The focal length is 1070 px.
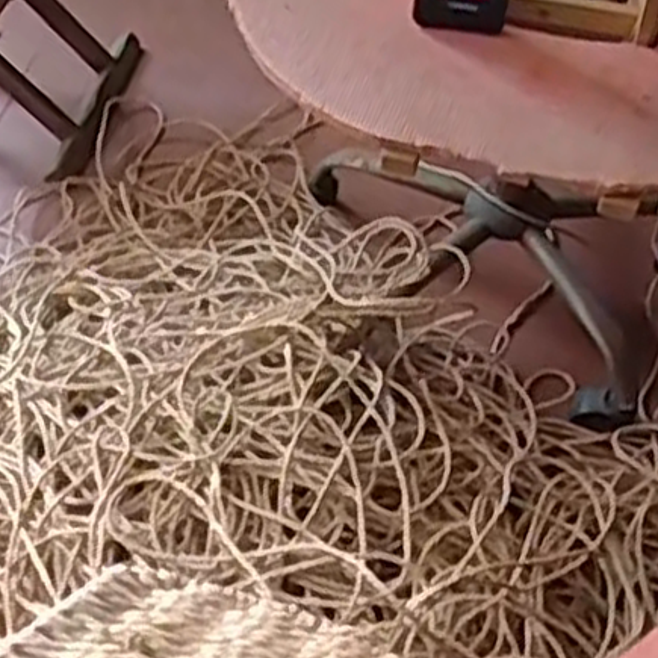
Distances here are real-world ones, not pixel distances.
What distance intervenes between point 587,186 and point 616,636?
1.297 feet

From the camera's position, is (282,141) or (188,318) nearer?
(188,318)

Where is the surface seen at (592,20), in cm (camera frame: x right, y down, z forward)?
(21.9, -25.7, 87.8)

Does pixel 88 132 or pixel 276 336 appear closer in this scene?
pixel 276 336

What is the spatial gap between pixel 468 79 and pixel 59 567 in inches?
20.10

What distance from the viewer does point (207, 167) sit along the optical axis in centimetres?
129.1

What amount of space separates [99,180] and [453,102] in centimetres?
61.7

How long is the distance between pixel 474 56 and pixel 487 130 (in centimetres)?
9.8

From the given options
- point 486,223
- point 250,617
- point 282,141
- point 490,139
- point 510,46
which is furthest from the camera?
point 282,141

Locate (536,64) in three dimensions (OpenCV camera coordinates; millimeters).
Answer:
(164, -209, 838)

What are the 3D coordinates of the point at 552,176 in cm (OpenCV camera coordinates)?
(16.2, -11.1, 77.0)

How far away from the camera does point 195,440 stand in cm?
92.4

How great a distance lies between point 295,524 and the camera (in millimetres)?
861

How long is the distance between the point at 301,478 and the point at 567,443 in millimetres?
321

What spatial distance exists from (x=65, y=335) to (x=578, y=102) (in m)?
0.543

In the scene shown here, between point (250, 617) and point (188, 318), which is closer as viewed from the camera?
point (250, 617)

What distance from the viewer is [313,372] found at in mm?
932

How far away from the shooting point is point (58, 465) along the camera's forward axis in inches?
37.07

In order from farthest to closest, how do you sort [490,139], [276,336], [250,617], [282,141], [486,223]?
[282,141]
[486,223]
[276,336]
[490,139]
[250,617]

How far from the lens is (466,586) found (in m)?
0.844

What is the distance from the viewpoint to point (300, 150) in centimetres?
129.9

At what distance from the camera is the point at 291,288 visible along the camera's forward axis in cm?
107.5

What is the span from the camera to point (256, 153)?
4.330ft
